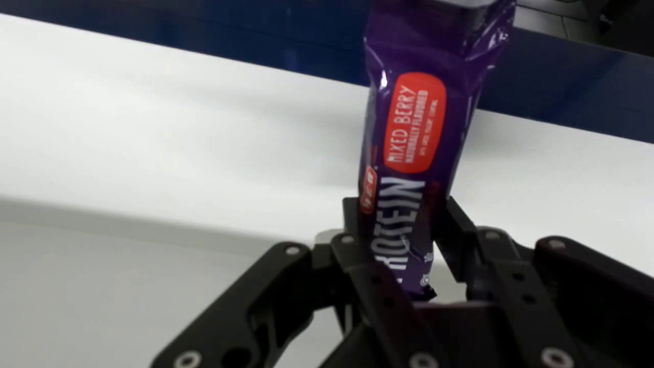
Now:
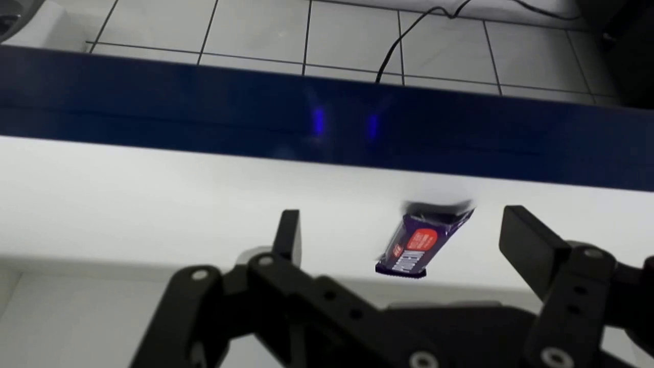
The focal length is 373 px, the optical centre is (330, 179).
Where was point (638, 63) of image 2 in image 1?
[635, 45]
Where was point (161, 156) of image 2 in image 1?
[26, 28]
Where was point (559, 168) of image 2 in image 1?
[545, 105]
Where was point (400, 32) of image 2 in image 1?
out of view
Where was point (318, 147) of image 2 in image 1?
[243, 42]
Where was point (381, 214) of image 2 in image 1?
[328, 153]
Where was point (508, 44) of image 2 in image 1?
hidden
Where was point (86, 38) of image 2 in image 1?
out of view
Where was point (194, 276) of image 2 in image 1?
on the gripper
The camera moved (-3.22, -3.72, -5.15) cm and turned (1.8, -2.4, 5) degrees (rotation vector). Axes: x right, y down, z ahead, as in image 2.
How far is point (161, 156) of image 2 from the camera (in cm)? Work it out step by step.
Same point in image 1: (26, 28)
Lens distortion: small
Without the rotation = (26, 28) rotated by (-1.8, 2.4, -5) degrees = (43, 71)
Shift in x = 43 - 161 = -118 px
Pixels from centre = 43 - 330 = -287 px
Depth = (focal length * move right - pixels from centre * move ahead) / shift = (373 * (-3.22) - (-287) * (-5.15)) / (-118) = (-1201.06 - 1478.05) / (-118) = -2679.11 / (-118) = 22.7 cm
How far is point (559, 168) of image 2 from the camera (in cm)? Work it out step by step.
Same point in image 1: (545, 105)
Lens distortion: small
Without the rotation = (545, 105) rotated by (-1.8, 2.4, -5) degrees = (558, 96)
Shift in y = 96 - 168 = -72 px
Pixels from centre = 96 - 179 = -83 px
Depth = (focal length * move down - pixels from centre * move ahead) / shift = (373 * (-3.72) - (-83) * (-5.15)) / (-72) = (-1387.56 - 427.45) / (-72) = -1815.01 / (-72) = 25.2 cm
